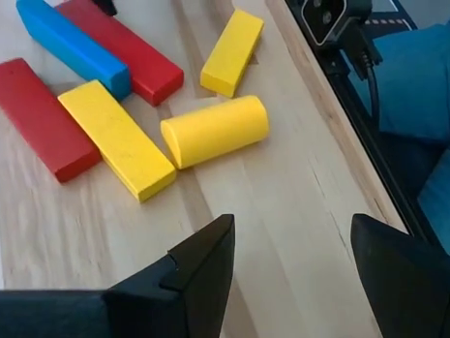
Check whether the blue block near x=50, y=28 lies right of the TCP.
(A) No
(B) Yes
A
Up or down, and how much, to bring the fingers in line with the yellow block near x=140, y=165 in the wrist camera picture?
Up by 0.3 centimeters
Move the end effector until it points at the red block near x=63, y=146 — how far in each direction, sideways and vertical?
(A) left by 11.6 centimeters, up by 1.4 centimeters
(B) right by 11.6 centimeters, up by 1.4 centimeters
A
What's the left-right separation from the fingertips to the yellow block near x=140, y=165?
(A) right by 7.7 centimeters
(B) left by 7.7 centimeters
B
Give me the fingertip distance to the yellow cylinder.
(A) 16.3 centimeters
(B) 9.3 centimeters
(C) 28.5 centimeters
B
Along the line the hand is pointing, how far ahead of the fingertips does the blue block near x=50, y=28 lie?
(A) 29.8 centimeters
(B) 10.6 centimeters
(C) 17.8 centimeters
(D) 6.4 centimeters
B
